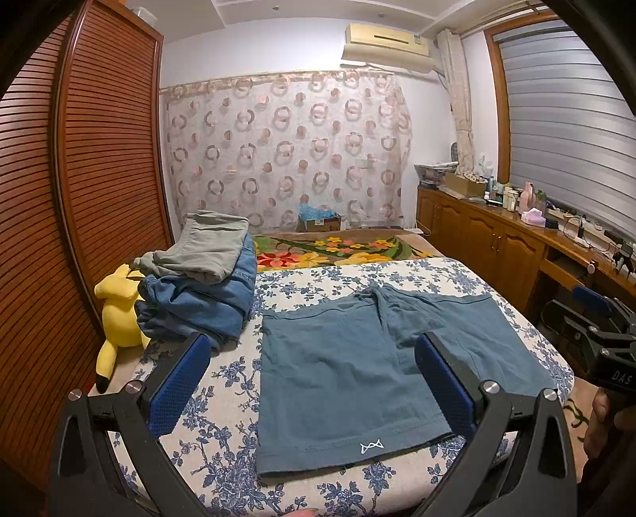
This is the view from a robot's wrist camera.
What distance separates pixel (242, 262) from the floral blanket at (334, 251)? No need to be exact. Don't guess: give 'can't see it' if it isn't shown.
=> roughly 951 mm
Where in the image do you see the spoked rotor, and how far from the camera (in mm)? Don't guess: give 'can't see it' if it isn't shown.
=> can't see it
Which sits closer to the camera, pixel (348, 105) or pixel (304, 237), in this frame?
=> pixel (304, 237)
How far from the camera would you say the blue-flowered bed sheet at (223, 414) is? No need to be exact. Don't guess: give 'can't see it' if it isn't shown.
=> roughly 226 mm
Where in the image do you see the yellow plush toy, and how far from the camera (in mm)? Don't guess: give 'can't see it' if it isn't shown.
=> (119, 314), 491 mm
